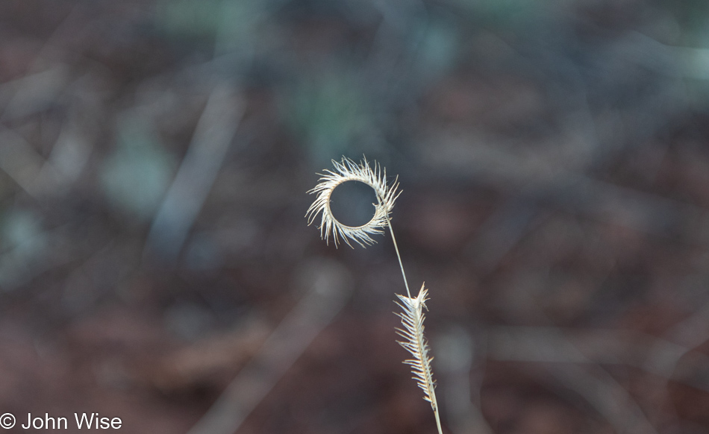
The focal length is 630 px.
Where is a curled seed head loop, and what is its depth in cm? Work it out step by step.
Location: (344, 177)
Endpoints: (322, 237), (380, 167)
Size in pixels = sqrt((380 - 322)^2 + (237 - 167)^2) = 91 px
True size ≈ 1.9 cm
Depth = focal length * true size / size in pixels = 630 * 1.9 / 91 = 13.2 cm
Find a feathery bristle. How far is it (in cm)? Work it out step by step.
Location: (417, 344)
Endpoints: (408, 297), (435, 411)
Size in pixels = sqrt((435 - 408)^2 + (411 - 297)^2) = 117 px
True size ≈ 2.4 cm
Depth = focal length * true size / size in pixels = 630 * 2.4 / 117 = 12.9 cm
